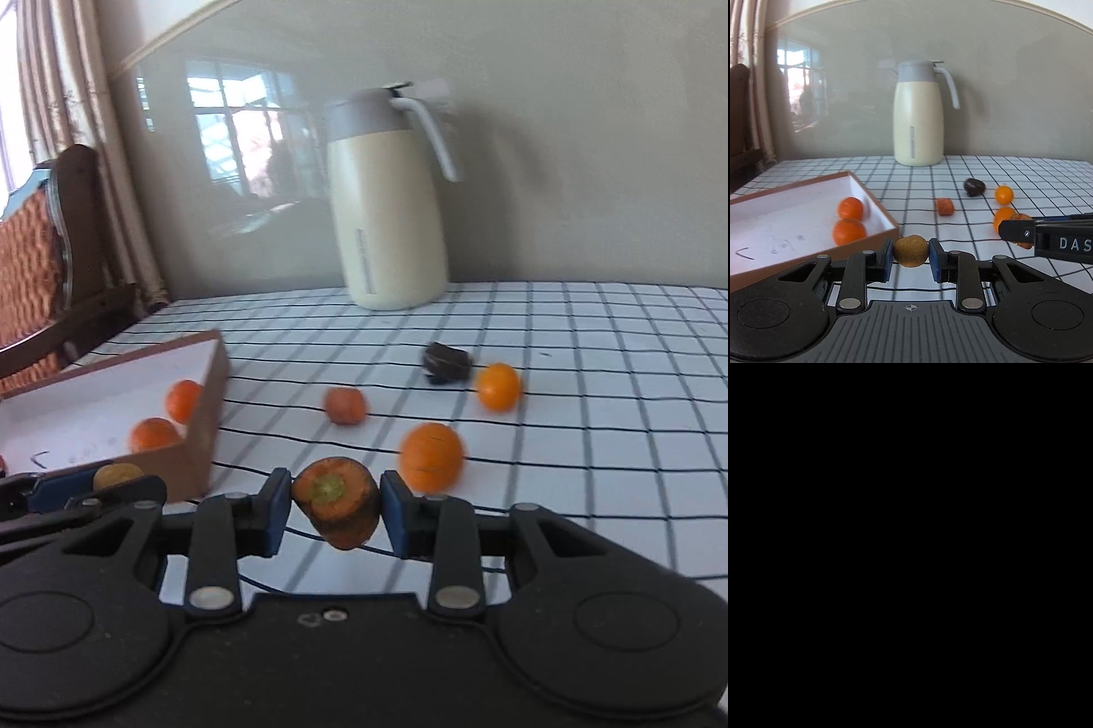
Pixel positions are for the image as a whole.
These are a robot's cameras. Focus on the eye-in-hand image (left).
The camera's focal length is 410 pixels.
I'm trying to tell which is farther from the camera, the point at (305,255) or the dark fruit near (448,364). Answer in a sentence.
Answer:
The point at (305,255) is deeper.
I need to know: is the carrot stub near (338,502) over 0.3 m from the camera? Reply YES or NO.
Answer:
NO
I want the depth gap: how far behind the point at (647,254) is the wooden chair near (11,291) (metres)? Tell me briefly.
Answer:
Roughly 0.292 m.
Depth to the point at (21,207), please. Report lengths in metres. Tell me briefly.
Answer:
Close to 0.680 m.
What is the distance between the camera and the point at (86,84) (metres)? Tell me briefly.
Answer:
0.597 m, roughly.
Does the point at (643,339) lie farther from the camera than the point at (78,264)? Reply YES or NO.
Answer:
NO
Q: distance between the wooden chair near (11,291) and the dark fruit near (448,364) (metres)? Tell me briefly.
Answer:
About 1.057 m.
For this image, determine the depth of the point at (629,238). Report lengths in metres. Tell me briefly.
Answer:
0.470 m from the camera.
